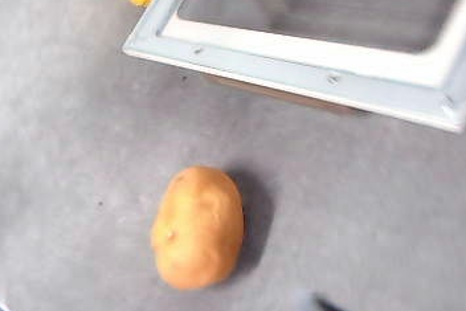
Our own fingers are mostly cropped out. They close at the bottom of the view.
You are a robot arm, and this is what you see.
Measure the sideways offset of the orange-brown potato from the jaws.
3.4 cm to the right
What forward distance along the tool axis separates the fingertips from the orange-brown potato?
24.9 cm
